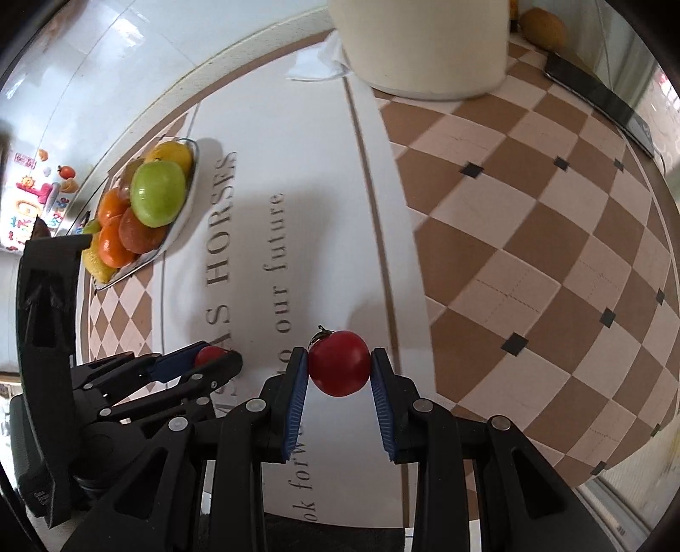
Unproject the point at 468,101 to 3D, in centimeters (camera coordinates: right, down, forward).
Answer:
(11.2, -16.0, 16.2)

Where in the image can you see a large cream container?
(420,42)

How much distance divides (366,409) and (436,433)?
0.10m

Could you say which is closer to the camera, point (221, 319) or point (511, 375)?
point (511, 375)

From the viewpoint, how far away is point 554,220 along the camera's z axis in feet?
0.43

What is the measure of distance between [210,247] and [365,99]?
0.20m

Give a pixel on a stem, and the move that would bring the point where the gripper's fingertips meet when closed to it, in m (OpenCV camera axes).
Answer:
[322,333], offset (-0.009, -0.014, 0.005)

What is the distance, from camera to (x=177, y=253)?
23.4 centimetres

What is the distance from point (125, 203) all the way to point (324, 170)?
0.24 metres

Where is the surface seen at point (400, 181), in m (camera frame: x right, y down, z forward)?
(0.044, -0.076, 0.171)

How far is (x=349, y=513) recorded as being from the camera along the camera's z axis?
14.3 centimetres

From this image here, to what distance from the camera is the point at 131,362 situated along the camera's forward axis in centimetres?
14.0

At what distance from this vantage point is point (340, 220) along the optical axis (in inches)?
7.12

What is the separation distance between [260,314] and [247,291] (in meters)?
0.02

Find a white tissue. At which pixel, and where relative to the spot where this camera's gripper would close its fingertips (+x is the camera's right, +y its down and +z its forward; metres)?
(316, 63), offset (-0.025, -0.285, 0.081)

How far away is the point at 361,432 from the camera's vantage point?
0.503ft

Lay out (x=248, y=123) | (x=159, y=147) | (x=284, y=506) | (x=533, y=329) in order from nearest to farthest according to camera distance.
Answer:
(x=533, y=329), (x=284, y=506), (x=159, y=147), (x=248, y=123)

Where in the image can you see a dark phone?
[599, 99]

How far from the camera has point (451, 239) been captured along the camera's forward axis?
15.4 cm

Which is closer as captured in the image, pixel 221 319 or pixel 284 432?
pixel 284 432

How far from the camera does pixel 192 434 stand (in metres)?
0.06
